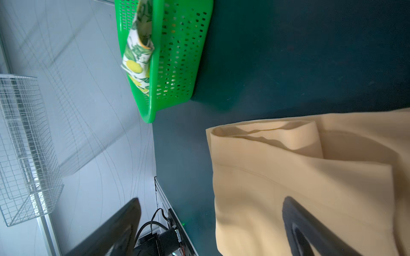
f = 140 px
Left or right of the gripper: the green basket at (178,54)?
left
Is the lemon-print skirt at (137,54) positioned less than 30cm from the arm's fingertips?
yes
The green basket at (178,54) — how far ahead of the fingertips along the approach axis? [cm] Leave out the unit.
18.0
